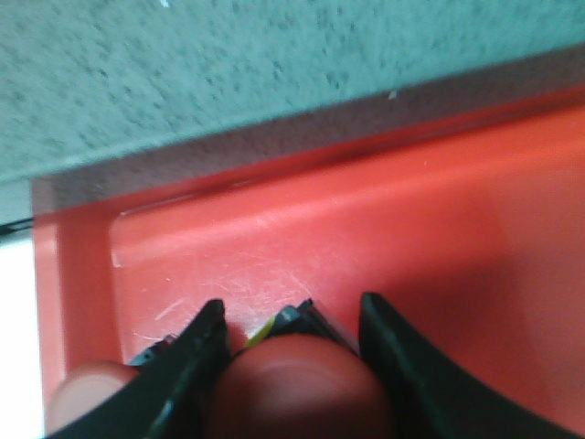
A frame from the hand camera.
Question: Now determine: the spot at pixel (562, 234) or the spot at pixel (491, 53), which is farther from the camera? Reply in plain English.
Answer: From the camera's viewpoint, the farther of the spot at pixel (562, 234) and the spot at pixel (491, 53) is the spot at pixel (562, 234).

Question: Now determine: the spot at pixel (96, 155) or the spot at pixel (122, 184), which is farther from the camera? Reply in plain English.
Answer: From the camera's viewpoint, the farther of the spot at pixel (96, 155) and the spot at pixel (122, 184) is the spot at pixel (122, 184).

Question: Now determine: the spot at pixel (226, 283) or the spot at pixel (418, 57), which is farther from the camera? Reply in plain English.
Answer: From the camera's viewpoint, the farther of the spot at pixel (226, 283) and the spot at pixel (418, 57) is the spot at pixel (226, 283).

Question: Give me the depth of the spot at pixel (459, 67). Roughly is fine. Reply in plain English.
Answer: The spot at pixel (459, 67) appears at a camera distance of 0.14 metres.

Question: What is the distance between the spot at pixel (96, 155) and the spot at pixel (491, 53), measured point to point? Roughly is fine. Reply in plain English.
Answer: A string stretched from the spot at pixel (96, 155) to the spot at pixel (491, 53) would measure 0.13 metres.

